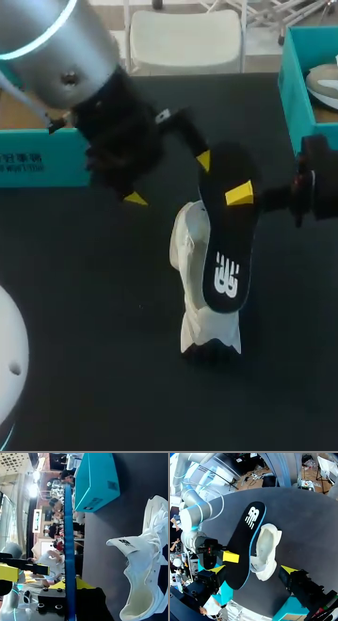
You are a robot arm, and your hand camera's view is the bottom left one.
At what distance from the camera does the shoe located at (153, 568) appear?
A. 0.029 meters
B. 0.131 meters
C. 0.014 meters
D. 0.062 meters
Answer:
B
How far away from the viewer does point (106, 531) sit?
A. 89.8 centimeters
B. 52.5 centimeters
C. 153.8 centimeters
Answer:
B
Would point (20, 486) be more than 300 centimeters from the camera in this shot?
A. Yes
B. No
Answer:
A
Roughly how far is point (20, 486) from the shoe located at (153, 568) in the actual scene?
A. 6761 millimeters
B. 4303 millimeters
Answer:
A
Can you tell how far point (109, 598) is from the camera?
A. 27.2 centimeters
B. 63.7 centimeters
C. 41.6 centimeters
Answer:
C
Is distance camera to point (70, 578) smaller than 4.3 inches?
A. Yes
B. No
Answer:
A
